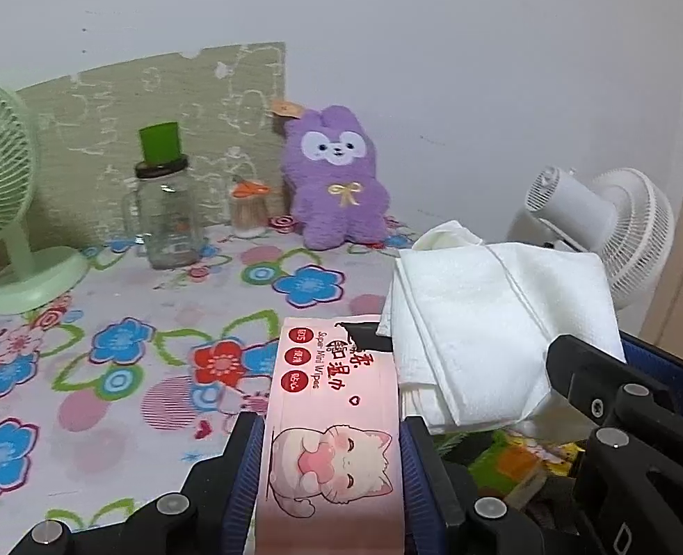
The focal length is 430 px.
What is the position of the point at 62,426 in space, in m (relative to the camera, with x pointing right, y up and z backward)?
(-0.239, -0.123, -0.293)

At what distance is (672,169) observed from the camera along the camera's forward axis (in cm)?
88.1

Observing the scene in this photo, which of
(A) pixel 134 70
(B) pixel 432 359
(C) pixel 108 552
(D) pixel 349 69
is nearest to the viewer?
(C) pixel 108 552

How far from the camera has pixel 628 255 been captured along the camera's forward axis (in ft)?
1.910

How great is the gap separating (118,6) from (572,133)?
85.1 cm

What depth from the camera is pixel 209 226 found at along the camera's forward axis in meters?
0.662

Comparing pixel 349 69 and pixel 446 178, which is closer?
pixel 349 69

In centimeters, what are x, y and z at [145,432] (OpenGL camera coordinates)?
(-15.6, -12.0, -29.7)

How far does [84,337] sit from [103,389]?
3.99 inches

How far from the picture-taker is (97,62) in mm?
499

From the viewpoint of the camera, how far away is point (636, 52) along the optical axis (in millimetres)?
698

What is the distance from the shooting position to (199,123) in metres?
0.593

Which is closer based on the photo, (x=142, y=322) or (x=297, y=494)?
(x=297, y=494)

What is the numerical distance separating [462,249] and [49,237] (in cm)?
69.3

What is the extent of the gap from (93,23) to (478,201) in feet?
2.395

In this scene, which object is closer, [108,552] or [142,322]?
[108,552]

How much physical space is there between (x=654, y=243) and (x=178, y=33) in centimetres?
79.2

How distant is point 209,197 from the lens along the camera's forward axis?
65.1 cm

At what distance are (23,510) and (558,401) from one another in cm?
34.5

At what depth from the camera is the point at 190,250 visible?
535 mm

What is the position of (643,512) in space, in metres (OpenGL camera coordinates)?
(0.047, -0.034, -0.046)

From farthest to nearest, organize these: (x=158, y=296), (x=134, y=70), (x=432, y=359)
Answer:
(x=134, y=70)
(x=158, y=296)
(x=432, y=359)

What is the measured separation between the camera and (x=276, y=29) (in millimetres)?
555
